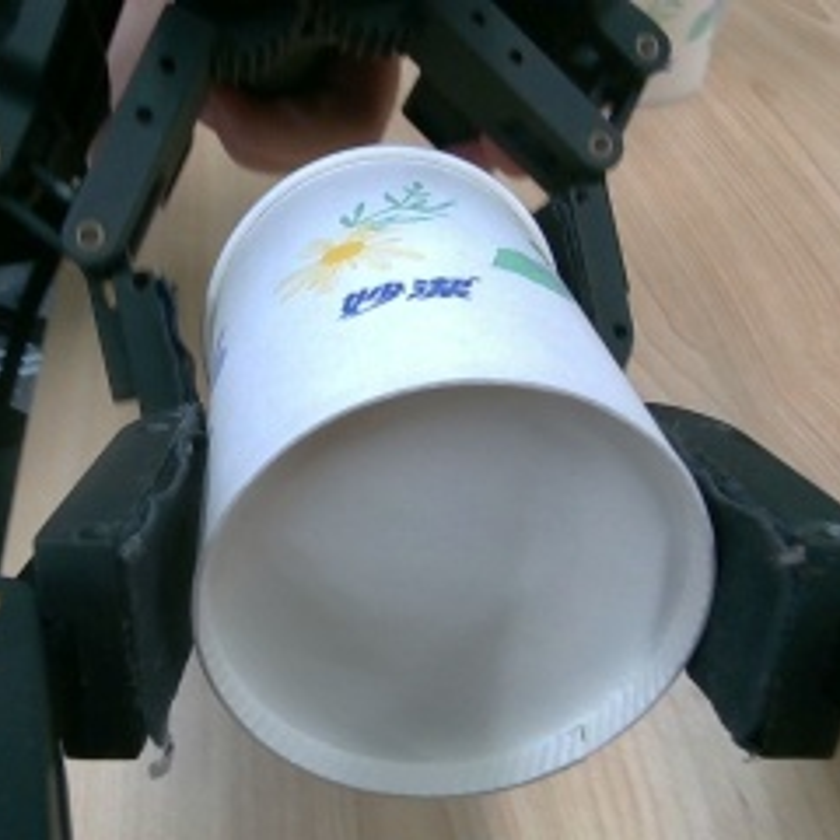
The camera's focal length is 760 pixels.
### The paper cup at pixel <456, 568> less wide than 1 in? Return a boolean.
False

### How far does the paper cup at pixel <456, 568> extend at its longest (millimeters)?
Roughly 80 mm at its longest.

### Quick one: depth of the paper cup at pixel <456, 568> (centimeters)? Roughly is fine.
8 cm, roughly.

